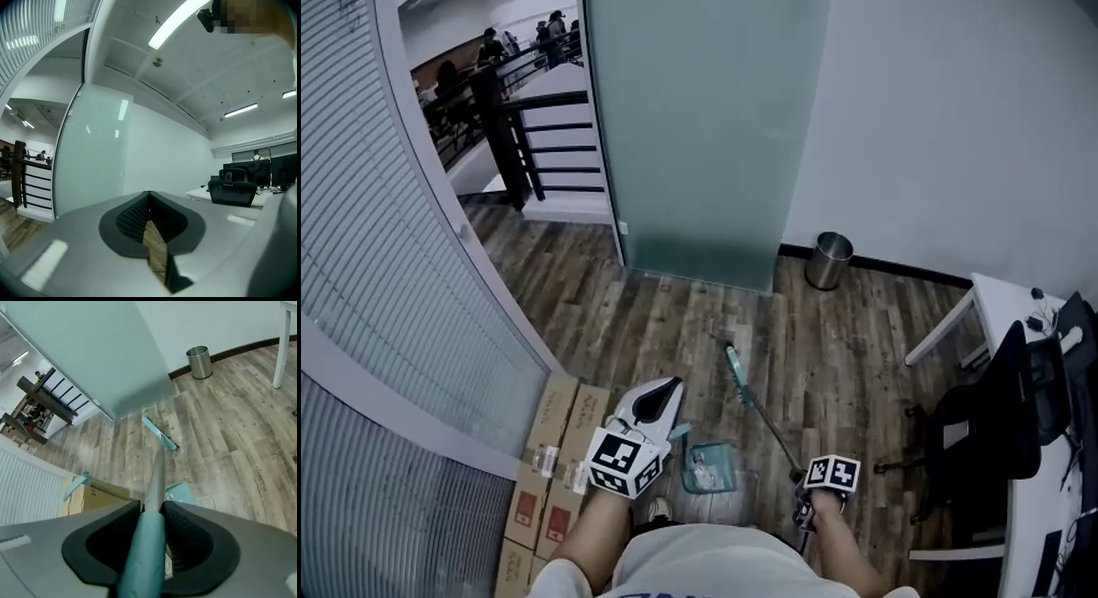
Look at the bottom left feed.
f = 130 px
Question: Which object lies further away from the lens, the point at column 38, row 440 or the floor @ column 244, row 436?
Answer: point at column 38, row 440

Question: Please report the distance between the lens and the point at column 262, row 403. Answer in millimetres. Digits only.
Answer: 772

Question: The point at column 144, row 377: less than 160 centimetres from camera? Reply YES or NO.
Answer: YES

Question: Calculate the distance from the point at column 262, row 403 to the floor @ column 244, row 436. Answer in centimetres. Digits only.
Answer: 36.4

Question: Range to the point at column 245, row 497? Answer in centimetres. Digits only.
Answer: 62.9

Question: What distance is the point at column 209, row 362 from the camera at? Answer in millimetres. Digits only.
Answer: 1058

